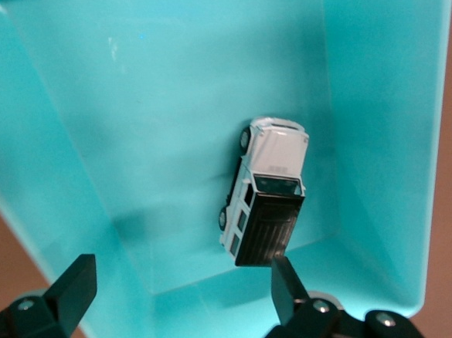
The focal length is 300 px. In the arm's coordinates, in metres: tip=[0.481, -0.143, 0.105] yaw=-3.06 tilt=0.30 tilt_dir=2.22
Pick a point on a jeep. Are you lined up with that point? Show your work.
Jeep: at (266, 191)
Where the gripper would land: (171, 177)
Offset right in the image ≈ 0.070 m
Offset up in the image ≈ 0.002 m
Image right, in the arm's axes = (cos(yaw), sin(yaw)) = (cos(-3.06), sin(-3.06)) = (-0.997, -0.082)
Image up, in the arm's axes = (-sin(yaw), cos(yaw)) = (0.082, -0.997)
Move = offset right × image right + offset up × image up = 0.070 × (-0.997, -0.082) + 0.002 × (0.082, -0.997) = (-0.070, -0.008) m
Target = tip + move = (0.481, -0.143) + (-0.070, -0.008) = (0.411, -0.151) m
Distance to move = √((-0.070)² + (-0.008)²) = 0.070 m
Lined up (within 0.02 m)? 0.070 ≥ 0.02, so no
